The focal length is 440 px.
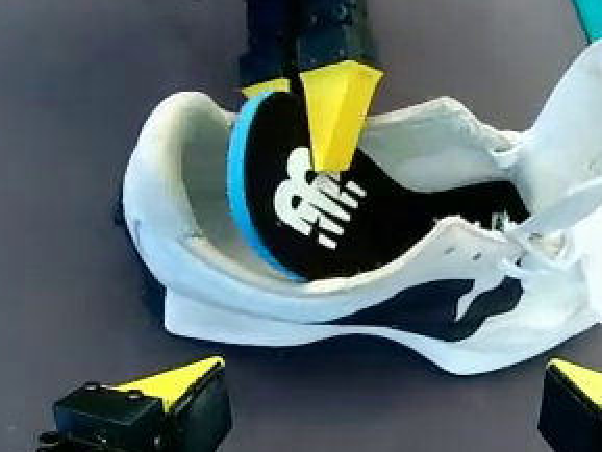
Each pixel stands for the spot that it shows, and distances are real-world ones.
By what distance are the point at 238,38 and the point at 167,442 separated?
302mm

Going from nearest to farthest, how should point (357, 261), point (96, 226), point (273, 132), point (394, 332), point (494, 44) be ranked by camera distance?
1. point (273, 132)
2. point (357, 261)
3. point (394, 332)
4. point (96, 226)
5. point (494, 44)

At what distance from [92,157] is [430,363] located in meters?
0.239

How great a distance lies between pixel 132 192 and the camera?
141 mm

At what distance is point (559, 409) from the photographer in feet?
0.278

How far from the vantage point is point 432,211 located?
0.640 ft

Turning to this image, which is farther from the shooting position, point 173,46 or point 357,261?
point 173,46

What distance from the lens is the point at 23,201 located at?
0.787ft

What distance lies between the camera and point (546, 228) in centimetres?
13.5

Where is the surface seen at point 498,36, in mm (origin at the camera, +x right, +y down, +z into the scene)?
(185, -185, 363)

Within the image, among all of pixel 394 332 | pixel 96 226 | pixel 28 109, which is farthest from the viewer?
pixel 28 109

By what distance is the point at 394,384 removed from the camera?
221 millimetres

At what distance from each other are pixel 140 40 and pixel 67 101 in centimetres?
7.5

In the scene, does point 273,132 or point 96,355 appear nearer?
point 273,132

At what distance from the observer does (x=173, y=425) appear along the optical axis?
82 mm

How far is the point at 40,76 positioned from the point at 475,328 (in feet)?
1.114

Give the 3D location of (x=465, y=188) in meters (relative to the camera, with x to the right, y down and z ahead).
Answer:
(0.075, -0.017, 0.190)

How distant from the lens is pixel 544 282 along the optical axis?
0.183 metres

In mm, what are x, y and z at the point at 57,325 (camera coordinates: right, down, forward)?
(-138, 55, 213)

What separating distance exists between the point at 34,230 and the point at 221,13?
8.62 inches

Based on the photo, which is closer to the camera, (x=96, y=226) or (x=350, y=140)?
(x=350, y=140)

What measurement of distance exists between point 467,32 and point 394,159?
9.94 inches

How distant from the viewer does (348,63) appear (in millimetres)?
137
